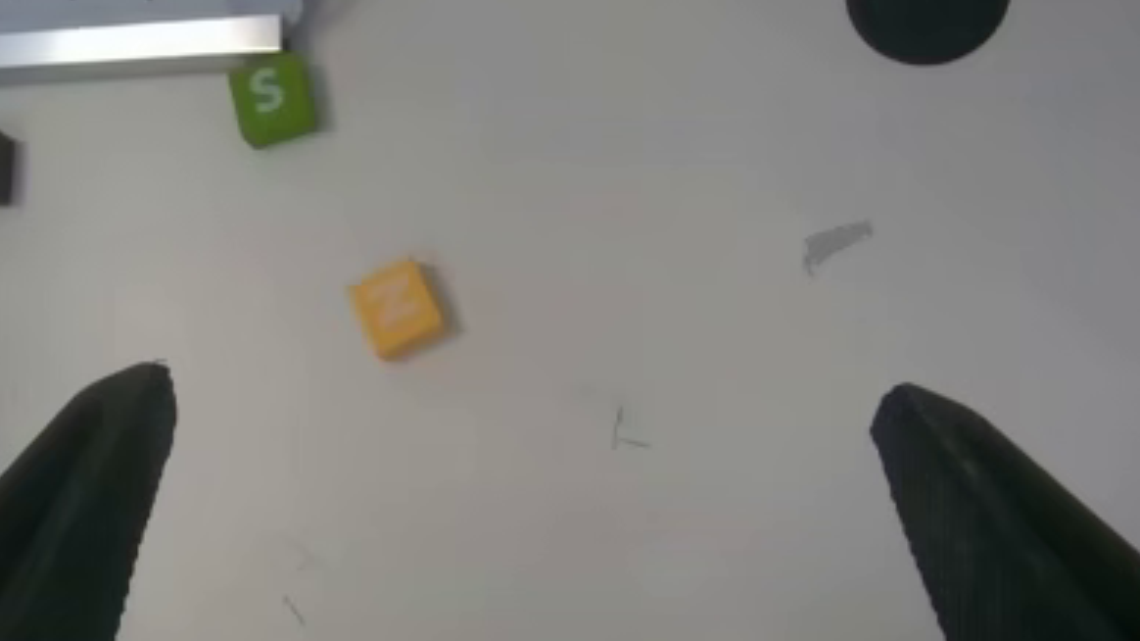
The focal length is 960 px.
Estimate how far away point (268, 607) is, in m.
0.38
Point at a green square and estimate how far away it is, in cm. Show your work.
Location: (274, 113)
Opposite edges: (264, 60), (282, 141)
Apparent span = sqrt((282 - 264)^2 + (141 - 60)^2) = 83 px
Actual span ≈ 3.2 cm
Distance from the camera = focal length * actual span / apparent span = 960 * 3.2 / 83 = 37.0 cm
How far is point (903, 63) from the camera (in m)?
0.36
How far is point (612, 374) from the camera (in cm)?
36.9
